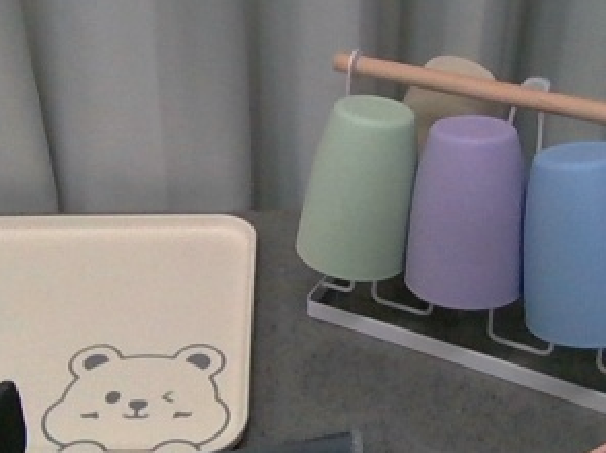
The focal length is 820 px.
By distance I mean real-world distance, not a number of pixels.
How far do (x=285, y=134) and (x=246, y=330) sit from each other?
210mm

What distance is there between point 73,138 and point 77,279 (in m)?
0.134

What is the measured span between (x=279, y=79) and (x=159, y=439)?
13.03 inches

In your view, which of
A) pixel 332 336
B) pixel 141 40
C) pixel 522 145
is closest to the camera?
pixel 522 145

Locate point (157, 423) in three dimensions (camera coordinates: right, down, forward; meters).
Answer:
(-0.091, 0.123, 0.510)

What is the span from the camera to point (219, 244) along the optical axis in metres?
0.687

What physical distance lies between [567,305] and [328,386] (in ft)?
0.530

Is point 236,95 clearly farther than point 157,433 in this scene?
Yes

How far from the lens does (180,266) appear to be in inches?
25.98

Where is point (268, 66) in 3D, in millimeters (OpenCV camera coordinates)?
(-29, -136, 696)

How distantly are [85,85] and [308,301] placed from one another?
26.2 centimetres

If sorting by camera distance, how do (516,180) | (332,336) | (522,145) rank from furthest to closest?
(332,336) → (522,145) → (516,180)

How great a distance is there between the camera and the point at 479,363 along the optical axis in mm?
555

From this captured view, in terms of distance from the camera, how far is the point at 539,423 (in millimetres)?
516

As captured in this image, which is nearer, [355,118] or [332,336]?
[355,118]

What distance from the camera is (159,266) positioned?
2.165 ft

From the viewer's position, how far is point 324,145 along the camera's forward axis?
53.6cm

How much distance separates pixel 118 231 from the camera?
2.313 feet

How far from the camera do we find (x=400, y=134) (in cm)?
51.3

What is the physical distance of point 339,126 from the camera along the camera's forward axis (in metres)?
0.522

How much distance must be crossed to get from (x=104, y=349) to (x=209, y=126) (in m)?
0.223

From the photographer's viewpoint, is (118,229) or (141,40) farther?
(118,229)

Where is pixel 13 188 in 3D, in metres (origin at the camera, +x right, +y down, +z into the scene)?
(-0.257, -0.034, 0.719)
